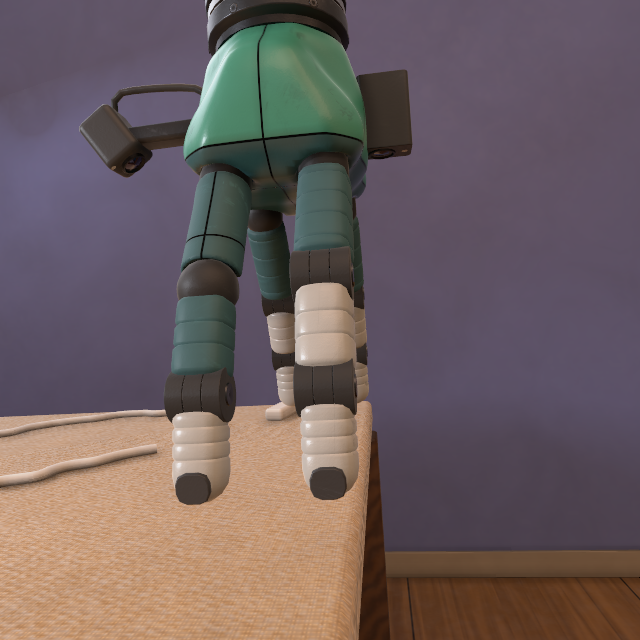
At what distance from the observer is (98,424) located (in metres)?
1.11

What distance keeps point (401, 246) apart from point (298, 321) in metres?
1.62

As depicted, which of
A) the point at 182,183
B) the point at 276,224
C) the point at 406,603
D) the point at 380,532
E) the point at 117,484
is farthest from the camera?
the point at 182,183

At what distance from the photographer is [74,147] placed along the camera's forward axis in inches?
73.16

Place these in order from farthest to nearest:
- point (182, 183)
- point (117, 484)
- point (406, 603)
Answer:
point (182, 183), point (406, 603), point (117, 484)

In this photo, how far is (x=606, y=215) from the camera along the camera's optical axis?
5.363ft

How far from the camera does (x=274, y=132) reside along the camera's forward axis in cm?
16.5

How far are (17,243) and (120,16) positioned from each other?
0.94m

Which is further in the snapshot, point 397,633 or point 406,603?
point 406,603

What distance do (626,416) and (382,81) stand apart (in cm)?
179.5

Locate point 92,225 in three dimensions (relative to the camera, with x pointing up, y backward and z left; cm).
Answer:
(35.6, -185.3, 85.8)

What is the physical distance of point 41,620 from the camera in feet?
1.18

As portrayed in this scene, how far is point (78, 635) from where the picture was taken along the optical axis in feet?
1.11

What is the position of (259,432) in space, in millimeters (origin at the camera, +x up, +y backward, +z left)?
(-211, -922, 114)

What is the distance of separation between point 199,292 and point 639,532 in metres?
1.98

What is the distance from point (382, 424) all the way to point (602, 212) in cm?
102.7

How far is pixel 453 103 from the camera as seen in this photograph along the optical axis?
1.69 meters

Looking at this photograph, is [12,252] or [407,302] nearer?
[407,302]

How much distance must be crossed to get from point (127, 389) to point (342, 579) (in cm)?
163.2

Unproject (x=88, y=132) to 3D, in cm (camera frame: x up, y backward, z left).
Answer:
(8.2, -21.4, 10.1)

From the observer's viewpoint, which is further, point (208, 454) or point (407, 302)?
point (407, 302)

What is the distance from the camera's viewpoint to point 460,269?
169.3 centimetres

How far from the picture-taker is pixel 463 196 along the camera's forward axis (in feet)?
5.54
